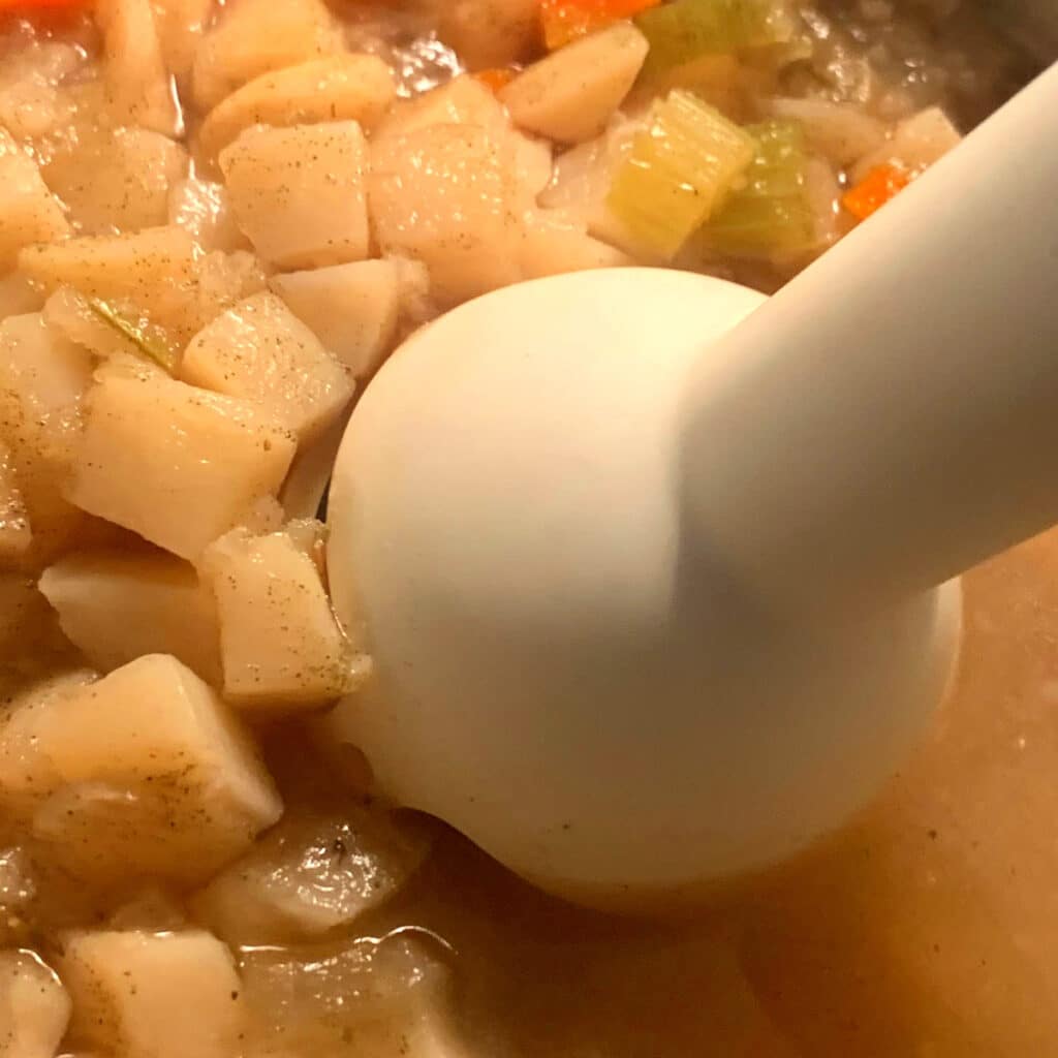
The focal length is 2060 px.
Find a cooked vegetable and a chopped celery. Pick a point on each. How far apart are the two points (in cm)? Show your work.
Cooked vegetable: at (142, 777), depth ≈ 19.4 cm
Chopped celery: at (676, 174), depth ≈ 23.4 cm
Offset across the image ≈ 8.3 cm
Depth offset = 23.4 - 19.4 = 4.0 cm
Distance = √(offset across the image² + depth offset²) = √(8.3² + 4.0²) = 9.2 cm
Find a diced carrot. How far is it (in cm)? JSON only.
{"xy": [875, 189], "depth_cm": 25.1}
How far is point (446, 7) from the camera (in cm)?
25.7
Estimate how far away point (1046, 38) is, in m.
0.268
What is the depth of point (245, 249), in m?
0.227
